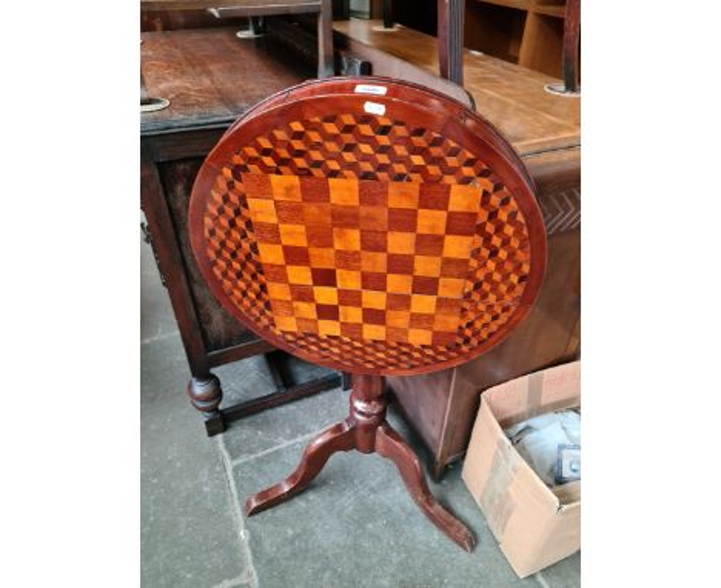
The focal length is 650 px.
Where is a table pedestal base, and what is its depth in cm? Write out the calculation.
Pixel: (365, 441)
Edges: (310, 444), (470, 533)
Apparent span = √((470 − 310)² + (533 − 444)²) = 183 px
True span ≈ 40.3 cm
Distance = focal length × true span ÷ apparent span = 650 × 40.3 ÷ 183 = 143.1 cm
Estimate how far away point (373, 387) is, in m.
1.357
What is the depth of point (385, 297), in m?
1.022
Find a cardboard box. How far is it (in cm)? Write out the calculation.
Pixel: (515, 482)
Edges: (519, 377), (527, 574)
Apparent span = √((527 − 519)² + (574 − 377)²) = 197 px
True span ≈ 40.6 cm
Distance = focal length × true span ÷ apparent span = 650 × 40.6 ÷ 197 = 134.0 cm
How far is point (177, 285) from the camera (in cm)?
137.0
